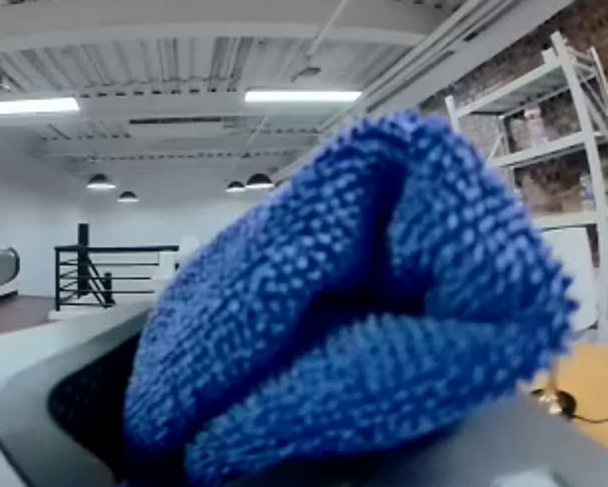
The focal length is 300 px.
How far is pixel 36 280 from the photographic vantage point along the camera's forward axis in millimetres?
3283

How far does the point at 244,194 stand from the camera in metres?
4.459

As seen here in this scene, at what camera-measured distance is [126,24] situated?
1.332m

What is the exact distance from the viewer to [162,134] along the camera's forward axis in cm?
345.2

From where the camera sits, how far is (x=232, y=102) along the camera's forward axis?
10.784 ft

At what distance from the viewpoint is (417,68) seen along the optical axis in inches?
105.34

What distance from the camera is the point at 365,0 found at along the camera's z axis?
80.27 inches

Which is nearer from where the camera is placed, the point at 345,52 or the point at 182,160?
the point at 345,52

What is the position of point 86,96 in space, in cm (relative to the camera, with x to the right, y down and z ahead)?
(-243.3, -160.1, 253.4)

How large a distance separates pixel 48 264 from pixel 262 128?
3785 millimetres

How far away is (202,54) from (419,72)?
2292 mm

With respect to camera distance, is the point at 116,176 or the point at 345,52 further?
the point at 116,176

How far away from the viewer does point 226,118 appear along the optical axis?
3723 mm

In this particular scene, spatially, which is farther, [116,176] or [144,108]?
[116,176]

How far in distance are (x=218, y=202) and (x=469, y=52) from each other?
357.1 centimetres

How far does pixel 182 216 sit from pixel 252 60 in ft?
8.018

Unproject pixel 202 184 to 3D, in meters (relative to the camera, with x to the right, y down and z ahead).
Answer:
(-1.462, -0.830, 4.205)
